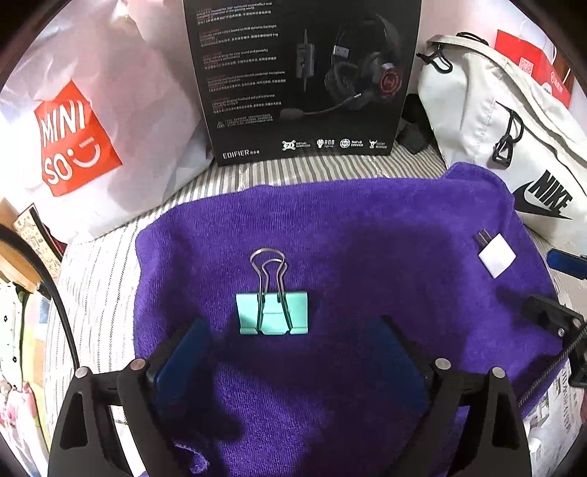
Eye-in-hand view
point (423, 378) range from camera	6.0cm
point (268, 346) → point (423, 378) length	9.2cm
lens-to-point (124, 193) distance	15.4cm
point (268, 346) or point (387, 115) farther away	point (387, 115)
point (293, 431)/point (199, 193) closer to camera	point (293, 431)
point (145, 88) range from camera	10.6cm
